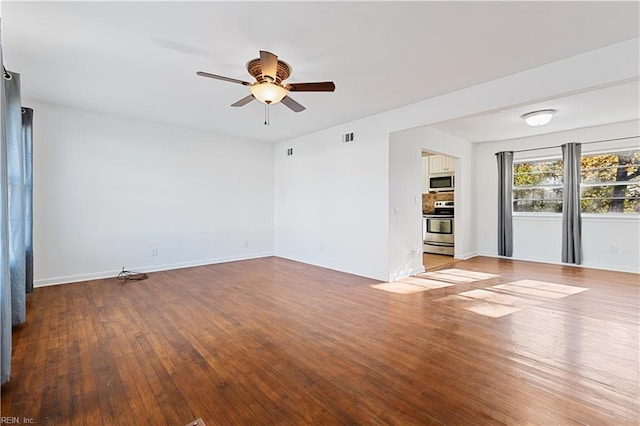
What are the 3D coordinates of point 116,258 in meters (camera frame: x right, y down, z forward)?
(-3.46, 0.77, 4.82)

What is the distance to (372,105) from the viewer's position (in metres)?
4.19

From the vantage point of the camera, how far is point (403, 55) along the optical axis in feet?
9.05

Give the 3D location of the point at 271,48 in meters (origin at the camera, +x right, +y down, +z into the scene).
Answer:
(-0.45, -1.51, 2.61)

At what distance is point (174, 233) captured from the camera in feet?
17.8

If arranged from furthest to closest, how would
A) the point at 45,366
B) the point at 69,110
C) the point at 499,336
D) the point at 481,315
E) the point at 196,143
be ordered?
1. the point at 196,143
2. the point at 69,110
3. the point at 481,315
4. the point at 499,336
5. the point at 45,366

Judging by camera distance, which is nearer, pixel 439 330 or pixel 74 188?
pixel 439 330

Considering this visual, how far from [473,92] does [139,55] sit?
367 centimetres

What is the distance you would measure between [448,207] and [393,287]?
12.0 ft

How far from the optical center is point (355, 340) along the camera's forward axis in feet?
8.42

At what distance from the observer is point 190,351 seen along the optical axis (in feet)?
7.79

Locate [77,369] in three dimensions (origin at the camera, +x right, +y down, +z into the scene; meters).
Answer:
(-1.80, 1.16, 2.11)

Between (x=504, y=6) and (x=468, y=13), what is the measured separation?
233 mm

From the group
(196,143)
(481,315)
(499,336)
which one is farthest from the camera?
(196,143)

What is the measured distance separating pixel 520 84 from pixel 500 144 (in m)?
4.12

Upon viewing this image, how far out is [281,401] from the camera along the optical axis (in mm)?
1767

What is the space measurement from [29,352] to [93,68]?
2805mm

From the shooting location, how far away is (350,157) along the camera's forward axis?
5.11 m

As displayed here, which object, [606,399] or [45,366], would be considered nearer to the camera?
[606,399]

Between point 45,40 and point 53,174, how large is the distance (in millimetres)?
2521

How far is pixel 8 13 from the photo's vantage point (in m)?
2.14

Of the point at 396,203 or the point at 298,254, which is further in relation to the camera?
the point at 298,254

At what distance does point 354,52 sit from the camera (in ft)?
8.83
